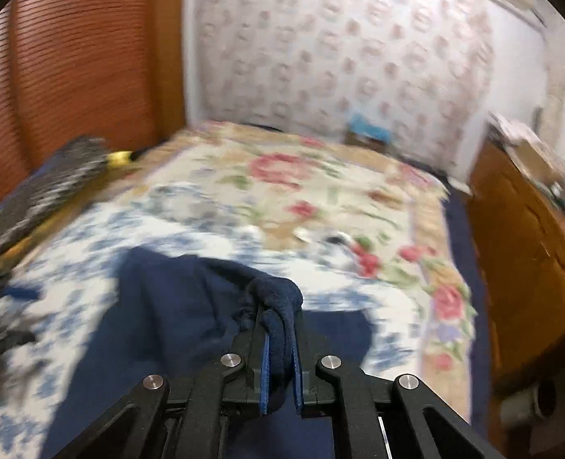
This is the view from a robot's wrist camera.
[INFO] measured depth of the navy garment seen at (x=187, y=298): 18.2 cm
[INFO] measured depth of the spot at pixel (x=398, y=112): 153.6 cm
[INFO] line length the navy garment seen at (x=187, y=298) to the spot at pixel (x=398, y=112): 186.2 cm
